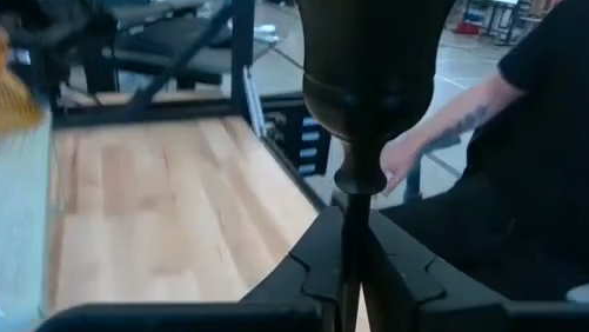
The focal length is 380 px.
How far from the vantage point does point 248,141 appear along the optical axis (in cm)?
63.3

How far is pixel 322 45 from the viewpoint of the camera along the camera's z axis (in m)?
0.07

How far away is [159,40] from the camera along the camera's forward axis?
873mm

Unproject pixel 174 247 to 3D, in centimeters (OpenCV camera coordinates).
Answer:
(-13.0, 8.9, 42.5)

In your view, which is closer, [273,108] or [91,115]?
[91,115]

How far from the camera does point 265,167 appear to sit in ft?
1.87

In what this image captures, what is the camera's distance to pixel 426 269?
0.225 feet

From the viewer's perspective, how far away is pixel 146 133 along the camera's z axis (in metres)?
0.64

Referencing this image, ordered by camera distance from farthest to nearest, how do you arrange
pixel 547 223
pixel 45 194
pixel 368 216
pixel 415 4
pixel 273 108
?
pixel 273 108 > pixel 547 223 > pixel 45 194 > pixel 368 216 > pixel 415 4

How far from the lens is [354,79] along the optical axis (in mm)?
74

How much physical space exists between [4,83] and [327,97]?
0.43 metres

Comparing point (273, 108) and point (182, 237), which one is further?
point (273, 108)

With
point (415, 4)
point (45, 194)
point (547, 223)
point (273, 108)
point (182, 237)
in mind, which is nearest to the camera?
point (415, 4)

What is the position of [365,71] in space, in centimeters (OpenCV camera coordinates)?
(1.4, -1.8, 7.3)

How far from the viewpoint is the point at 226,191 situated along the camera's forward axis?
1.693ft

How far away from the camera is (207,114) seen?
0.71 meters

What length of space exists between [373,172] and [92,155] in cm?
57.7

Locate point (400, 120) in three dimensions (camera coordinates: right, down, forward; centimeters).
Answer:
(2.2, -0.9, 7.8)

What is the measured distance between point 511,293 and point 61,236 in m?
0.69

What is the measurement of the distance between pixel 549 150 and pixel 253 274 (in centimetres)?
57.1

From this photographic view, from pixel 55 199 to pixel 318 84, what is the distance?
1.645 feet

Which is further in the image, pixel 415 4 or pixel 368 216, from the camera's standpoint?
pixel 368 216

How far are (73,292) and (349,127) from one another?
0.38 metres
